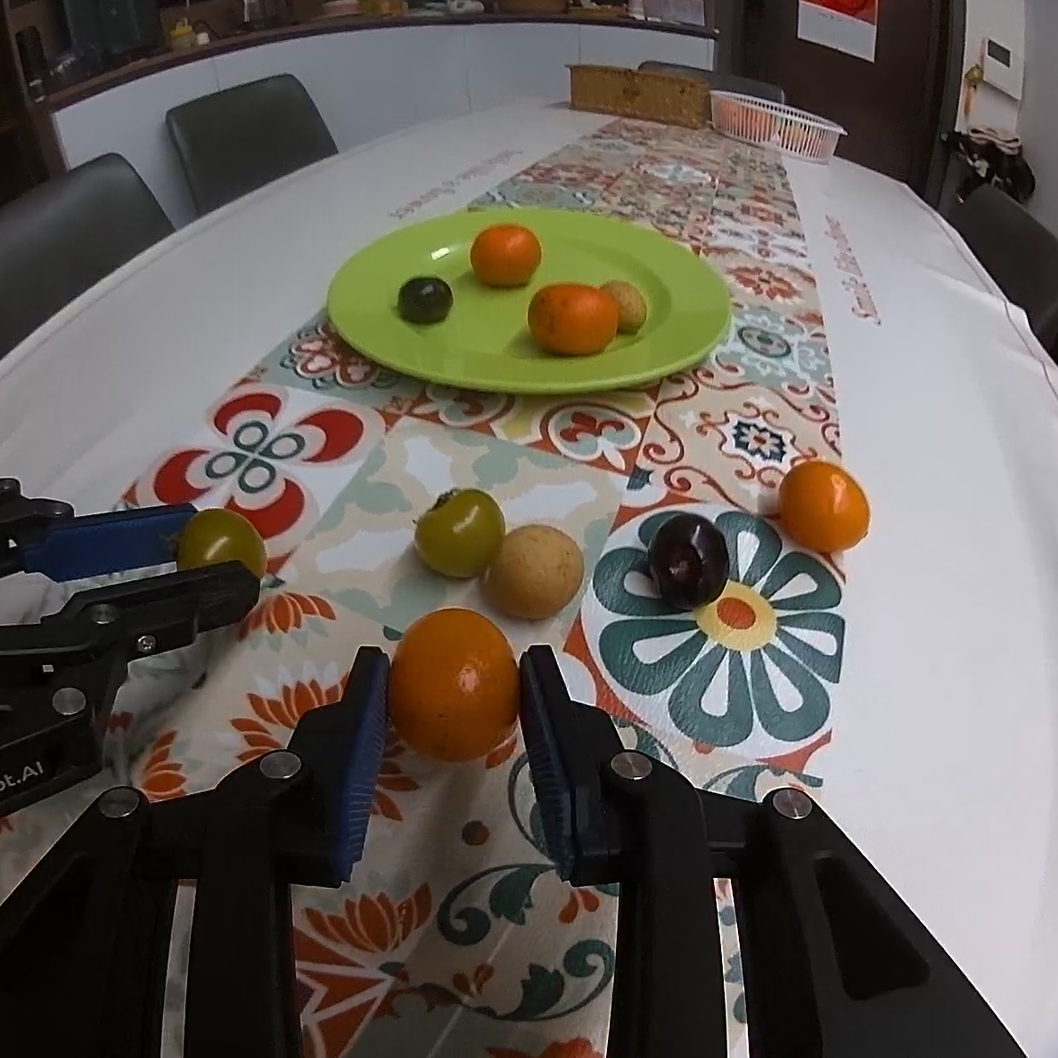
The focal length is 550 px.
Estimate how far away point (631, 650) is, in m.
0.156
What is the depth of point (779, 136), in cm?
64.6
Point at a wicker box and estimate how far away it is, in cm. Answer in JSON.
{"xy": [666, 98], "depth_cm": 71.2}
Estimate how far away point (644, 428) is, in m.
0.218
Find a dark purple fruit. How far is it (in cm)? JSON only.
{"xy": [691, 548], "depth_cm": 15.3}
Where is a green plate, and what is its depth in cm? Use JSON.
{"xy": [482, 348], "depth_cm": 25.4}
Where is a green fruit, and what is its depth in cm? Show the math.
Position in the image: (457, 537)
Edge pixels: (437, 571), (482, 491)
Size in pixels = sqrt((482 - 437)^2 + (571 - 491)^2) = 92 px
Real size ≈ 2.8 cm
Depth = focal length * real size / size in pixels = 550 * 2.8 / 92 = 16.7 cm
